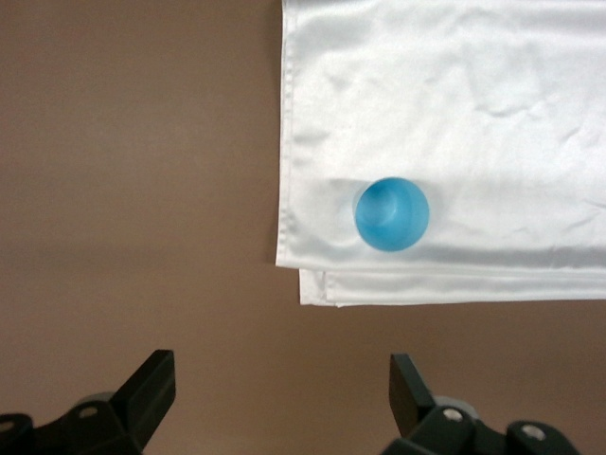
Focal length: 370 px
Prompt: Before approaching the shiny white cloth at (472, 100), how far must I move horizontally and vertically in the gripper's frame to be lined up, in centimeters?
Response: It's 20.3 centimeters right and 19.1 centimeters up in the gripper's frame.

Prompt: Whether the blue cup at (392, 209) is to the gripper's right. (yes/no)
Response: yes

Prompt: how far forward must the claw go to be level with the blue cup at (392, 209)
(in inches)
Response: 10.0 inches forward.

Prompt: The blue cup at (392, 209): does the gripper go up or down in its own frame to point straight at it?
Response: In the gripper's own frame, the vertical direction toward the blue cup at (392, 209) is up.

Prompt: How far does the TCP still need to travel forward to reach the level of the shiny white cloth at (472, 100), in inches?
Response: About 10.9 inches.

